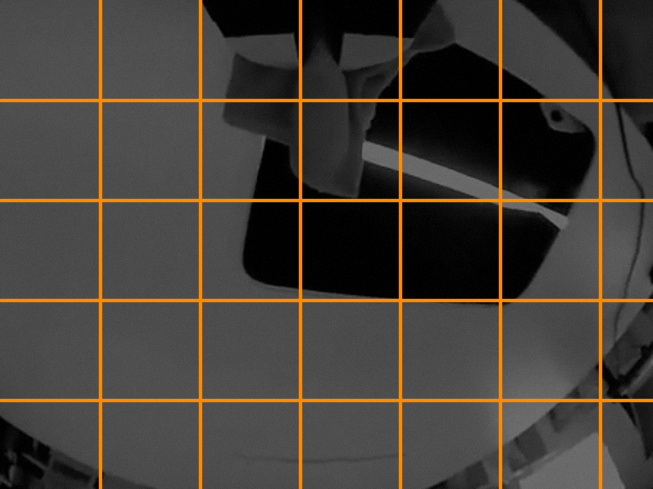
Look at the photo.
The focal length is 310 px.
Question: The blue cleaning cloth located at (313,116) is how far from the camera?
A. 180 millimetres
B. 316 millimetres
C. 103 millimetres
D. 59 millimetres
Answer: C.

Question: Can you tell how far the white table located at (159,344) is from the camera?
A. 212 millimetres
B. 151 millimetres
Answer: A.

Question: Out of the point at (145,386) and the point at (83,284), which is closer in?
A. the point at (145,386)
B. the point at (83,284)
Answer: B.

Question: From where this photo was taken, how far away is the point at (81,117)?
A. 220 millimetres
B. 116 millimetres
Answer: B.

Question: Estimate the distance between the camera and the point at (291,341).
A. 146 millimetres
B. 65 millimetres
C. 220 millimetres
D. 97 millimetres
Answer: C.

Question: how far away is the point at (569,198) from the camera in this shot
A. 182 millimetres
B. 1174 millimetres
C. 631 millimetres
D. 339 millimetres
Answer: A.

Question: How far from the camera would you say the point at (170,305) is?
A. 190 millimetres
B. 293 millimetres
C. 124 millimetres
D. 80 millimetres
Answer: A.

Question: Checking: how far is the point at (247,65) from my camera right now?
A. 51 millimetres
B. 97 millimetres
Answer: B.

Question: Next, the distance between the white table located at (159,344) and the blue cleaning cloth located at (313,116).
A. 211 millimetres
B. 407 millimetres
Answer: A.

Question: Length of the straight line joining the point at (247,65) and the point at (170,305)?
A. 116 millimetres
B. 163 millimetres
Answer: B.

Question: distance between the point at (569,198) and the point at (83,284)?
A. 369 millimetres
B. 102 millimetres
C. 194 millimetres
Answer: A.

